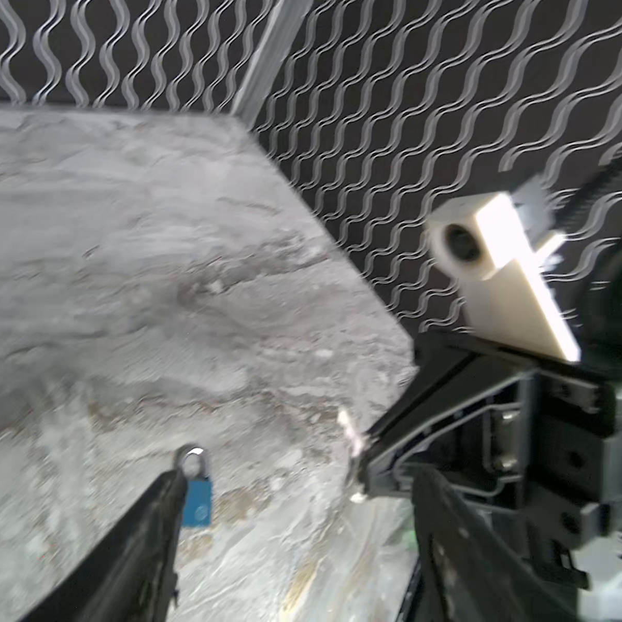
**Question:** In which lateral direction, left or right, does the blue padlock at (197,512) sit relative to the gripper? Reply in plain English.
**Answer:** Measured against the claw, the blue padlock at (197,512) lies left.

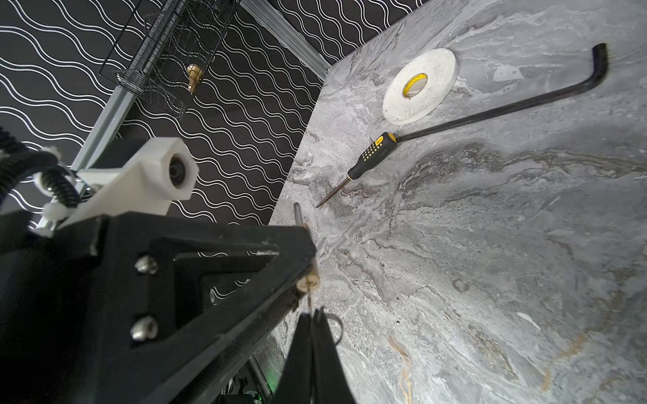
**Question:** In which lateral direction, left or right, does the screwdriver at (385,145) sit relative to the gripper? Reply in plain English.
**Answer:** Measured against the claw, the screwdriver at (385,145) lies right.

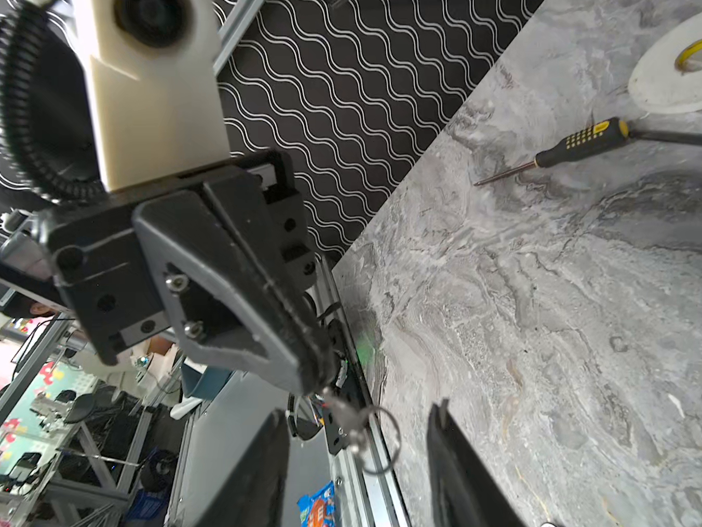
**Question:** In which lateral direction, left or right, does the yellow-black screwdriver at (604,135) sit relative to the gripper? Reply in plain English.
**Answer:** Measured against the claw, the yellow-black screwdriver at (604,135) lies right.

